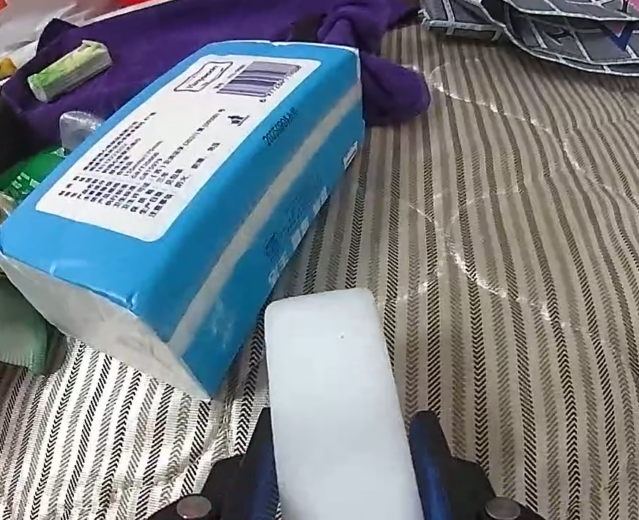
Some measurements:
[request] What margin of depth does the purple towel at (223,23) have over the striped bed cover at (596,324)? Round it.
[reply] It's 23 cm deeper.
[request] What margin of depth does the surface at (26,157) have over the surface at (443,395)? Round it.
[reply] It's 13 cm deeper.
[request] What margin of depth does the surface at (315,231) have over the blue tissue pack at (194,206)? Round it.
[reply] It's 7 cm deeper.
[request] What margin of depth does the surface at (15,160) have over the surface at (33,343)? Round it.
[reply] It's 10 cm deeper.
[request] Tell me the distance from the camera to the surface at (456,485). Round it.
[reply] Approximately 8 cm.
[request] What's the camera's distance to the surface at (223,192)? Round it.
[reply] Its depth is about 13 cm.
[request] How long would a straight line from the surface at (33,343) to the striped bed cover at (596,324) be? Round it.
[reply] Around 23 cm, point to point.
